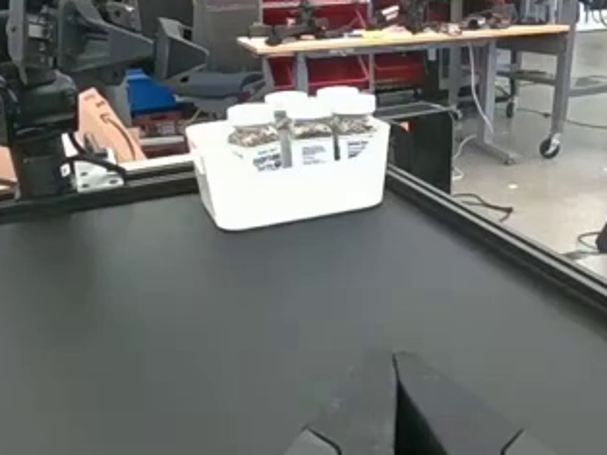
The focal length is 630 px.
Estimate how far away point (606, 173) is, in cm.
356.3
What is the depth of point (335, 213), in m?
0.654
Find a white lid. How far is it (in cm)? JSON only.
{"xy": [246, 113], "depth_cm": 61.3}
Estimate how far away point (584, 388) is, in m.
0.367
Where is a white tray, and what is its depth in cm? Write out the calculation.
Location: (256, 198)
Edges: (199, 176), (384, 172)
Span in the image = sqrt((384 - 199)^2 + (176 - 172)^2) = 185 px
True span ≈ 19.0 cm
Distance = focal length * true span / span in the image = 630 * 19.0 / 185 = 64.7 cm
